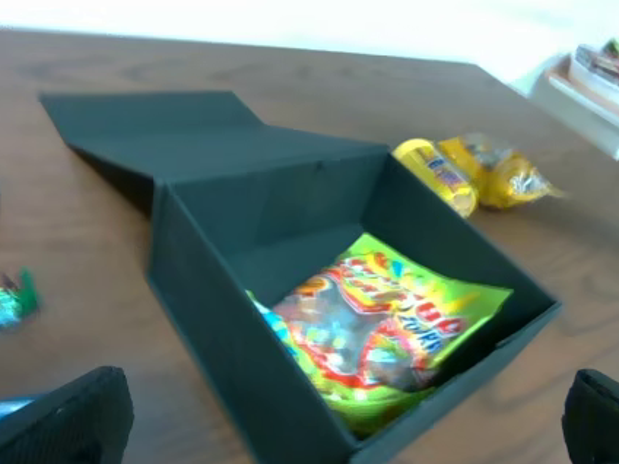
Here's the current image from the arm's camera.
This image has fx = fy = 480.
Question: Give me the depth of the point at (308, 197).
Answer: 14.4 inches

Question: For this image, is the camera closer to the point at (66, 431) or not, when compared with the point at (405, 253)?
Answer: yes

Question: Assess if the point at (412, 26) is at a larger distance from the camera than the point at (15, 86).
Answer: yes

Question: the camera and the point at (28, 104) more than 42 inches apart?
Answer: no

